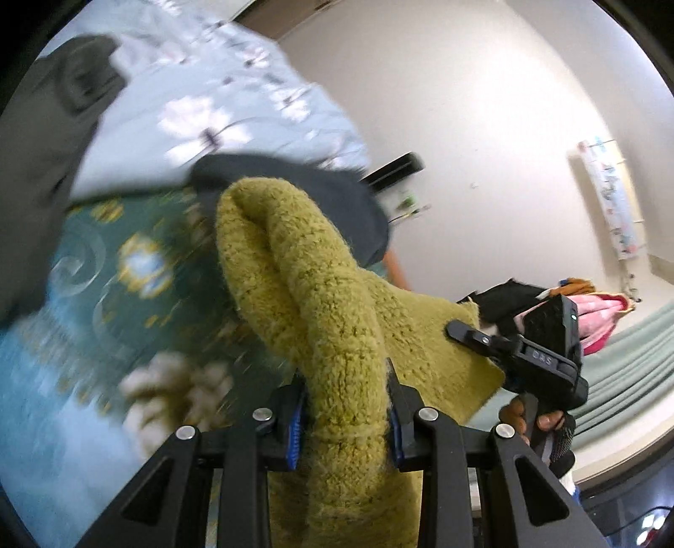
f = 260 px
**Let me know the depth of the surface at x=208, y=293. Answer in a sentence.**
That's 34 cm.

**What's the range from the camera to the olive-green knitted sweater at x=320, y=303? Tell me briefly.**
Approximately 9 cm.

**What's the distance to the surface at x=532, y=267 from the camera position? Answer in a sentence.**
The depth is 164 cm.

